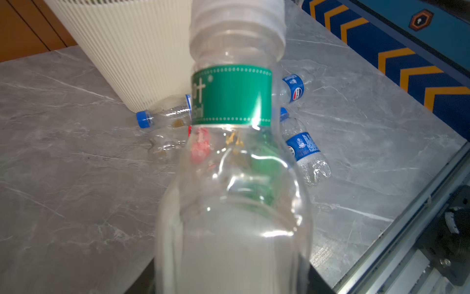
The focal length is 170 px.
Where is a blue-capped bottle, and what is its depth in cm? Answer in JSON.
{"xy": [312, 162], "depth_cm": 28.2}
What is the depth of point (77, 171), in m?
0.29
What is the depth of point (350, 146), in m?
0.37
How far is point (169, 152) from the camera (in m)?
0.32
